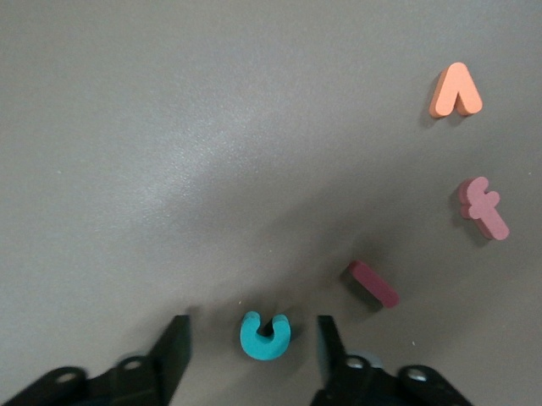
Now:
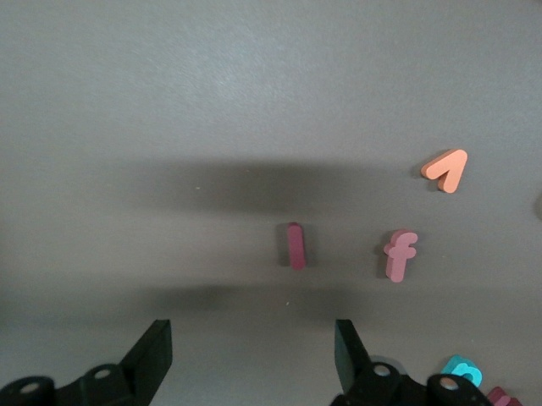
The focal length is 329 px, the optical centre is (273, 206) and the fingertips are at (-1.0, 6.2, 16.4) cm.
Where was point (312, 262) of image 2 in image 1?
[403, 284]
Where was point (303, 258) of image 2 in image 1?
[391, 289]
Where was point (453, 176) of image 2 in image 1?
[468, 93]
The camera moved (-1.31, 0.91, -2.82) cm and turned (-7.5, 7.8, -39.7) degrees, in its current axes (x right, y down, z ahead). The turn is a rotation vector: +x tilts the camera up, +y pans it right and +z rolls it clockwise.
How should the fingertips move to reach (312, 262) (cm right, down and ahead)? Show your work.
Same point in image 1: (403, 284)
Lens distortion: small
With the camera's turn undone = (403, 284) rotated by (7.5, -7.8, 39.7) degrees = (294, 287)
Shift in y = 287 - 262 = 25 px
Pixels from centre = 287 - 206 = 81 px
Depth = (focal length · move down - pixels from centre · move ahead) / shift = (329 · 0.91 - 81 · (-2.82)) / 25 = (299.39 - (-228.42)) / 25 = 527.81 / 25 = 21.1 cm
Right of the camera = (x - centre x) · depth / focal length = (312 - 273) · 21.1 / 329 = 2.5 cm
Down from the camera = (y - centre y) · depth / focal length = (262 - 206) · 21.1 / 329 = 3.6 cm
Offset = (right, down, depth) - fingertips = (2.5, 3.6, 21.1) - (-1.0, 6.2, 16.4) = (3.5, -2.6, 4.7) cm
Between the fingers? no
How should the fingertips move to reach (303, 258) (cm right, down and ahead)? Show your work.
Same point in image 1: (391, 289)
Lens distortion: small
With the camera's turn undone = (391, 289) rotated by (7.5, -7.8, 39.7) degrees = (282, 284)
Shift in y = 284 - 258 = 26 px
Pixels from centre = 284 - 206 = 78 px
Depth = (focal length · move down - pixels from centre · move ahead) / shift = (329 · 0.91 - 78 · (-2.82)) / 26 = (299.39 - (-219.96)) / 26 = 519.35 / 26 = 20.0 cm
Right of the camera = (x - centre x) · depth / focal length = (303 - 273) · 20.0 / 329 = 1.8 cm
Down from the camera = (y - centre y) · depth / focal length = (258 - 206) · 20.0 / 329 = 3.2 cm
Offset = (right, down, depth) - fingertips = (1.8, 3.2, 20.0) - (-1.0, 6.2, 16.4) = (2.8, -3.0, 3.6) cm
Between the fingers? no
